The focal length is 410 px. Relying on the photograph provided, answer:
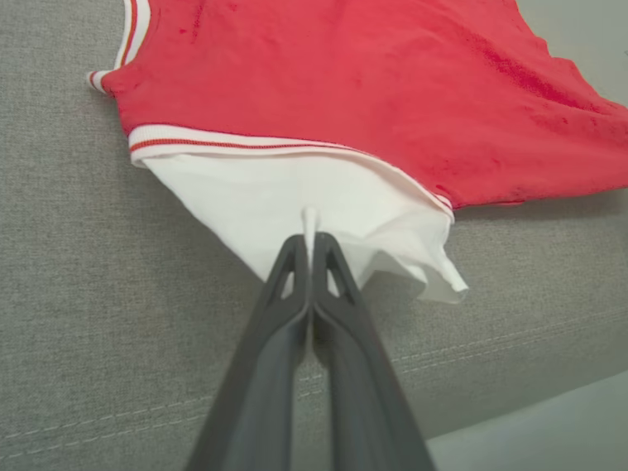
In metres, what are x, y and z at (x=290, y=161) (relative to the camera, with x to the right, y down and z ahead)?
(-0.011, -0.033, 0.179)

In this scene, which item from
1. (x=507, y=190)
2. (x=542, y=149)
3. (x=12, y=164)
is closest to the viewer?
(x=12, y=164)

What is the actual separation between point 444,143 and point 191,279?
0.601 ft

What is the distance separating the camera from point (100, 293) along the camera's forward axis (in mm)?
169

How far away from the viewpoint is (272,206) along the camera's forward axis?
16.1 cm

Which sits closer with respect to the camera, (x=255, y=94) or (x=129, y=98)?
(x=129, y=98)

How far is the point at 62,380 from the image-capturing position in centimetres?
15.6

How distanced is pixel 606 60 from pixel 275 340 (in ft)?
2.190

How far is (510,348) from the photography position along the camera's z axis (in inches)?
10.07

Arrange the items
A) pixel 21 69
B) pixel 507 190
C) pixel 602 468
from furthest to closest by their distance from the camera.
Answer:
pixel 602 468 > pixel 507 190 > pixel 21 69

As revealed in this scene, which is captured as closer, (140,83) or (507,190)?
(140,83)

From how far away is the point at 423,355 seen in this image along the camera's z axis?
225 millimetres

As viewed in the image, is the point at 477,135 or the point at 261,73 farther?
the point at 477,135

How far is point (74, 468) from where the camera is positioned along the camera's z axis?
0.154 m

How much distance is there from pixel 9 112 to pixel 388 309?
0.710 feet

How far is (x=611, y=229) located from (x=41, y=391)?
394mm

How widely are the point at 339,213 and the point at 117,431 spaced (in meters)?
0.128

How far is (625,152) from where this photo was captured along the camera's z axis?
0.313 meters

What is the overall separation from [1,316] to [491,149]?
28.7 centimetres

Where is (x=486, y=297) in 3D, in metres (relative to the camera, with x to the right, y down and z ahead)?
(0.107, 0.038, 0.255)

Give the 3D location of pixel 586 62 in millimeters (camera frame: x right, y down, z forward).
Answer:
(338, -215, 497)

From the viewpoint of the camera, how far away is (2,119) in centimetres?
18.1

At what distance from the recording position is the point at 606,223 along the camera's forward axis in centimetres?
32.8
